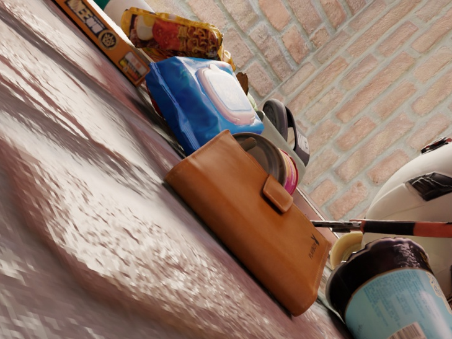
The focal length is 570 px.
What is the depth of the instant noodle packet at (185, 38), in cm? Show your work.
Opposite edges: (125, 34), (229, 52)
Actual size ≈ 11.7 cm
Size in pixels = √((229 − 125)² + (52 − 34)²) = 106 px
Distance from the camera = focal length × actual size / size in pixels = 570 × 11.7 / 106 = 62.9 cm
